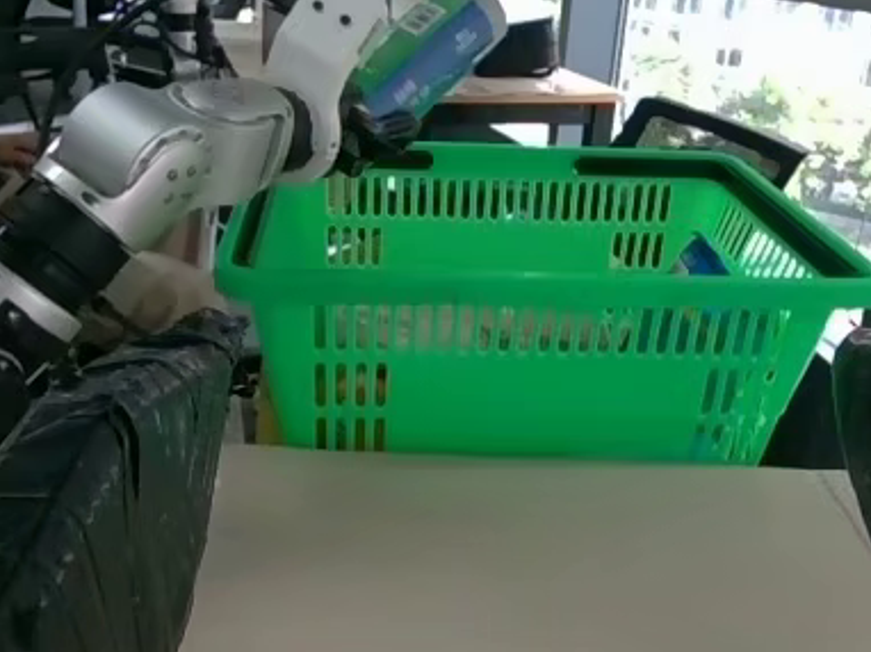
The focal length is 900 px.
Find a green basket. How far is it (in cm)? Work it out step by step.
Position in the image: (468, 297)
Edges: (225, 290), (834, 311)
Size in pixels = √((834 − 225)² + (311 − 290)²) = 609 px
True size ≈ 33.1 cm
Depth = focal length × true size ÷ size in pixels = 900 × 33.1 ÷ 609 = 48.9 cm
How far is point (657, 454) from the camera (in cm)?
55.6
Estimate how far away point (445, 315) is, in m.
0.491
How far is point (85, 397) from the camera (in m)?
0.076
